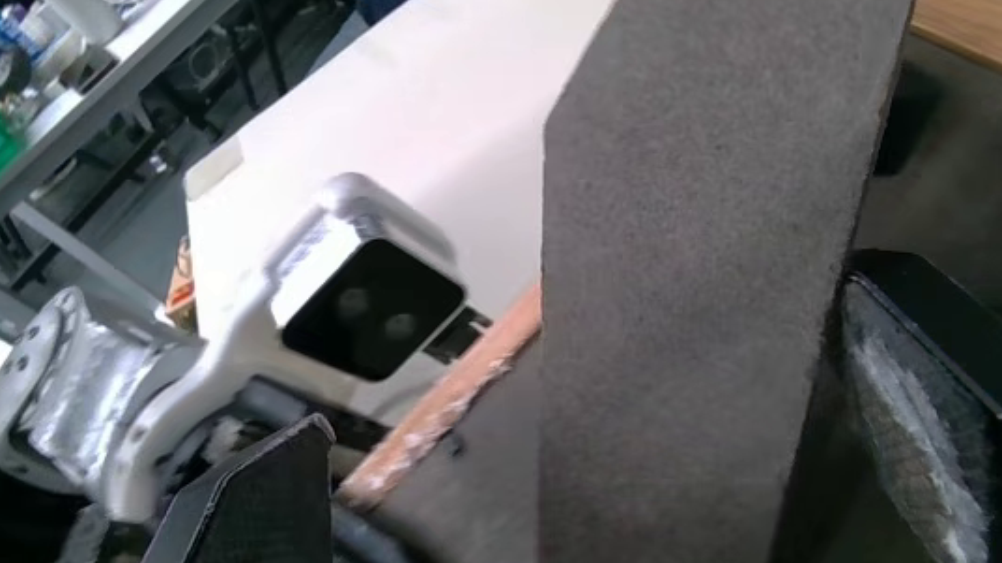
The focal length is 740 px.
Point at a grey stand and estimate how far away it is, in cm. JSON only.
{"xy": [709, 255], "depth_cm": 8.9}
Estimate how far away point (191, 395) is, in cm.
17.7
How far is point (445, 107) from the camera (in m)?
0.488
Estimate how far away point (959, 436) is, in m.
0.067
